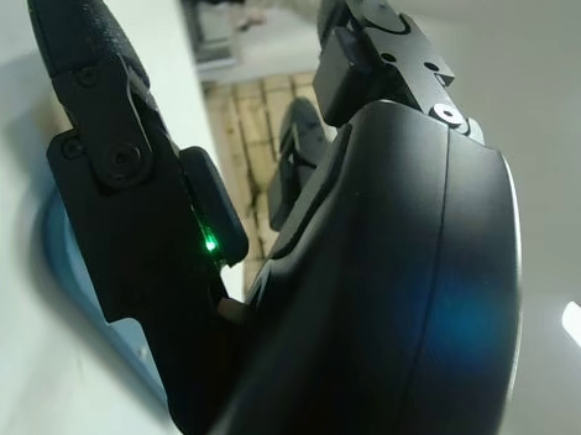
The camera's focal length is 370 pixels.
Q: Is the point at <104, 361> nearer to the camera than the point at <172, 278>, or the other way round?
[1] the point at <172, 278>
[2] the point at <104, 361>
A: 1
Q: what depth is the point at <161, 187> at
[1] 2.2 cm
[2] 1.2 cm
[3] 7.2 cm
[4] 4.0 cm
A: 3
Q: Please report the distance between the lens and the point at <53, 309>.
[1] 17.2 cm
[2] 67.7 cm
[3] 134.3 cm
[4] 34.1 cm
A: 1
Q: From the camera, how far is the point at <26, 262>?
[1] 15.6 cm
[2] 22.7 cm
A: 1
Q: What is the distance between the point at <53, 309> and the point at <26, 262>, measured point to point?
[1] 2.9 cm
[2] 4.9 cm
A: 1
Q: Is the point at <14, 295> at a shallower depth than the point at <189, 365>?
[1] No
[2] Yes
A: 1
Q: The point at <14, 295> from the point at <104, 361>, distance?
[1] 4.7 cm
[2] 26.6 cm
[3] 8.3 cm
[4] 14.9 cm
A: 3
